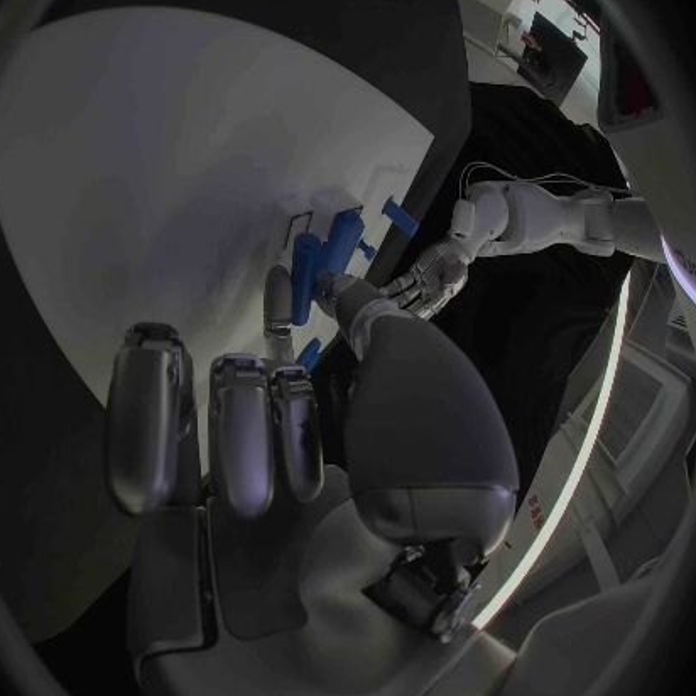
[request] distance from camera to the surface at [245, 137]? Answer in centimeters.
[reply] Its depth is about 6.9 cm.
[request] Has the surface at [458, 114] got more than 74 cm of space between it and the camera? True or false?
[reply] False
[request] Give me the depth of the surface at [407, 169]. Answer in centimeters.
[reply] Depth: 25.4 cm.
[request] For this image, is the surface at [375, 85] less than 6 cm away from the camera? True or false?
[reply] False
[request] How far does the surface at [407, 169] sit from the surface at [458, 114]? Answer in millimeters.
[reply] Approximately 213 mm.
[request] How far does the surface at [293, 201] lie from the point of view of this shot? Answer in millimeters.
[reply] 118 mm, roughly.
